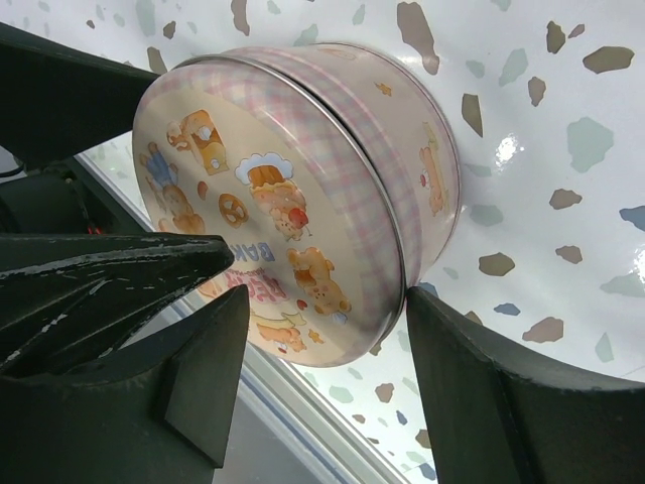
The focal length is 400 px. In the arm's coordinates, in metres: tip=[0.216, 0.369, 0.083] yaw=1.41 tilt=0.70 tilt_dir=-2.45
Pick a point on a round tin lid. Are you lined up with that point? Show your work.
Round tin lid: pixel (240, 160)
Going straight down, the gripper lands at: (326, 295)
Error right in the picture ≈ -0.024 m
Error up in the picture ≈ 0.051 m
Picture right, in the arm's axes = (cos(yaw), sin(yaw)) = (cos(1.41), sin(1.41)) = (0.160, 0.987)
Picture up, in the arm's axes = (-sin(yaw), cos(yaw)) = (-0.987, 0.160)
Move = error right * picture right + error up * picture up = -0.024 * (0.160, 0.987) + 0.051 * (-0.987, 0.160) = (-0.054, -0.016) m
New position = tip + move = (0.216, 0.369) + (-0.054, -0.016) = (0.162, 0.353) m
Distance to move = sqrt((-0.054)^2 + (-0.016)^2) = 0.056 m
Lined up (within 0.02 m)? 0.056 >= 0.02, so no
